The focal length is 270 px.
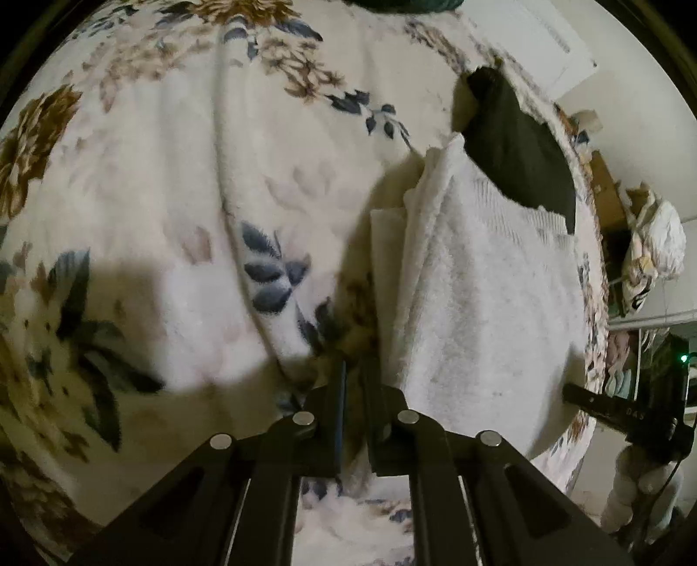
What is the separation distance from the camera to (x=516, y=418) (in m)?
0.19

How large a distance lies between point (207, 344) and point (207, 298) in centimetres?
2.0

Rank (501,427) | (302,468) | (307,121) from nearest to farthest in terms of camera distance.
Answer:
(302,468) < (307,121) < (501,427)

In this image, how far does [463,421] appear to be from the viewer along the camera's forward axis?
15.2 centimetres

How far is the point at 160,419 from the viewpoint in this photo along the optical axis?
0.09 m

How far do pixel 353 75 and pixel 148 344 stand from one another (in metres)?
0.23

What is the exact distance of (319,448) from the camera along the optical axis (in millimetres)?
72

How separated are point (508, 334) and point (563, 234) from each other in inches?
7.46

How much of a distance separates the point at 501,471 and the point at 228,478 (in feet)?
0.25

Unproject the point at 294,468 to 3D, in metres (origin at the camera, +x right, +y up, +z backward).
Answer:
(-0.015, -0.048, -0.061)

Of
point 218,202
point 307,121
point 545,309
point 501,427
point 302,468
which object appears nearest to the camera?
point 302,468

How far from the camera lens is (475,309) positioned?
6.38 inches

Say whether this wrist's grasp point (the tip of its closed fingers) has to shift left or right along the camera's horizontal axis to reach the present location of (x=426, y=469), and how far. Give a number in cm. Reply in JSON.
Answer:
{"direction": "right", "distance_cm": 2.1}

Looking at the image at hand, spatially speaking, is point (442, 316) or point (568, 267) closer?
point (442, 316)

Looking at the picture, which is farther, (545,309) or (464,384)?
(545,309)

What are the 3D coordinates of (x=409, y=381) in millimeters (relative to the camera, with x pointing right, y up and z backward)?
(33, -48, -139)

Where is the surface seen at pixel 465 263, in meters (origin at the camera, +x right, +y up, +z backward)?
(0.078, 0.021, -0.165)

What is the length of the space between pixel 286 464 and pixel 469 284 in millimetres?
150

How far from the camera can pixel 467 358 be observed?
0.16m

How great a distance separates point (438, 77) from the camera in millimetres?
225

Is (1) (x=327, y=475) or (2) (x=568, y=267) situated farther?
(2) (x=568, y=267)

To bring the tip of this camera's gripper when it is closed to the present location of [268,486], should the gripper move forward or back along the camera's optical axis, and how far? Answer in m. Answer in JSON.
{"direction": "back", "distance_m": 0.078}

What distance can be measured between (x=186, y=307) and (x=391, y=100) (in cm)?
21.4

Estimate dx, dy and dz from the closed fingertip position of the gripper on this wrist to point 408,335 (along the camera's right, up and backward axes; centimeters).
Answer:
(3.3, 1.2, -1.4)

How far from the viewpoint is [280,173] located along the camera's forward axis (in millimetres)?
127

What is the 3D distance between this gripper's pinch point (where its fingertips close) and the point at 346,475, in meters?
0.07

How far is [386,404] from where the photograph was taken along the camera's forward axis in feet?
0.29
